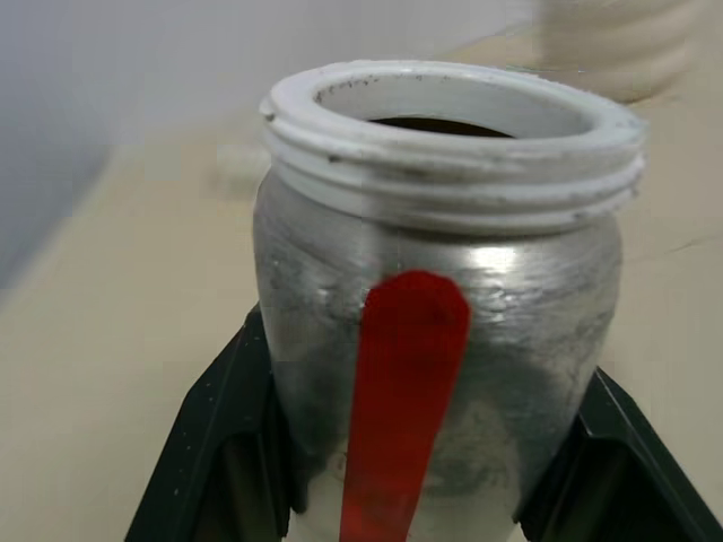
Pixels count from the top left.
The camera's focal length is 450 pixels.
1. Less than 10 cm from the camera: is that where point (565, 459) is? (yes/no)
yes
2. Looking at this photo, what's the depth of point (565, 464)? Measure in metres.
0.06 m
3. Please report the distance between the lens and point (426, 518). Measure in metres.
0.06 m
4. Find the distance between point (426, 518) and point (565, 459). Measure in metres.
0.02 m
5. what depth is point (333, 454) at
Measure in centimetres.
6 cm
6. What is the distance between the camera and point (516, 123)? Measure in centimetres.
7 cm
